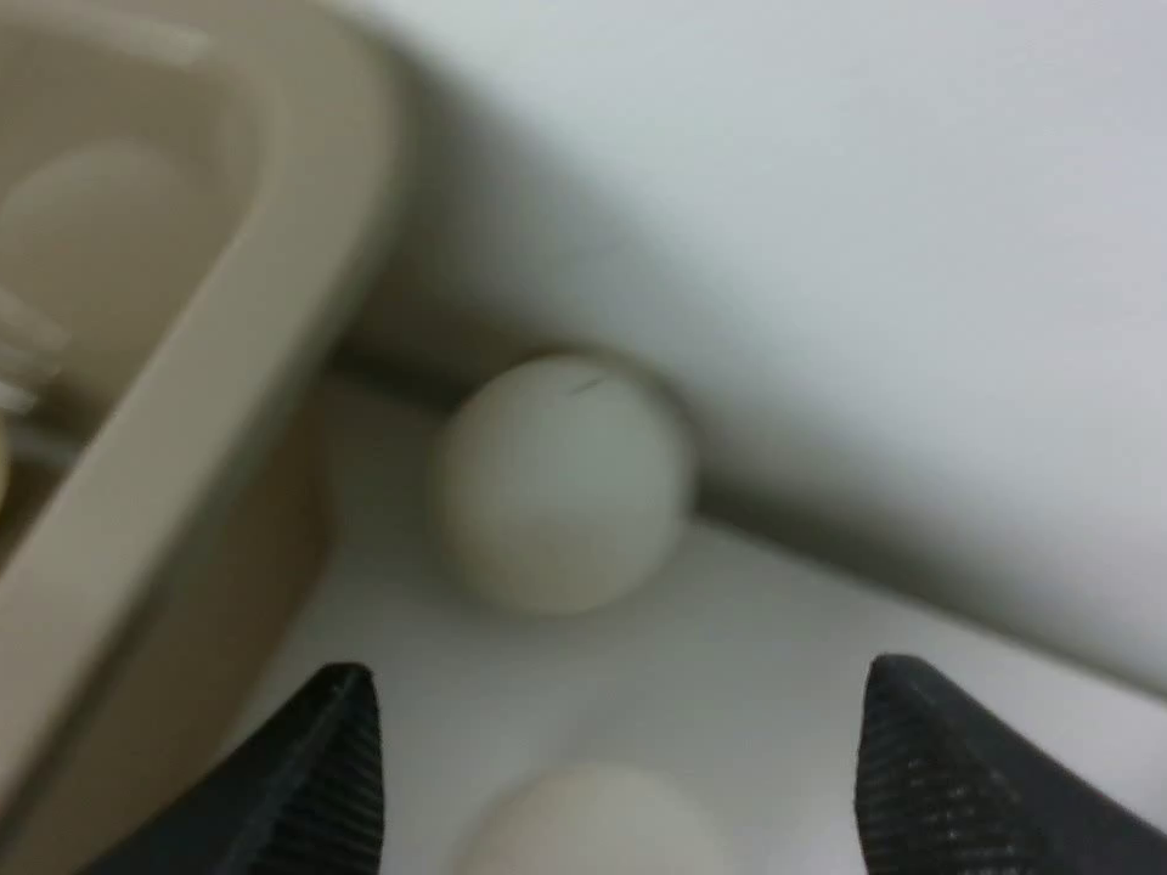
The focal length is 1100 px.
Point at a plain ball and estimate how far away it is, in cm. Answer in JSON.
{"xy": [598, 818], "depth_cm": 17.4}
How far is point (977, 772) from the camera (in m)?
0.089
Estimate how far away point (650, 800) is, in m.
0.174
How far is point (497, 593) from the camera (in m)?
0.170
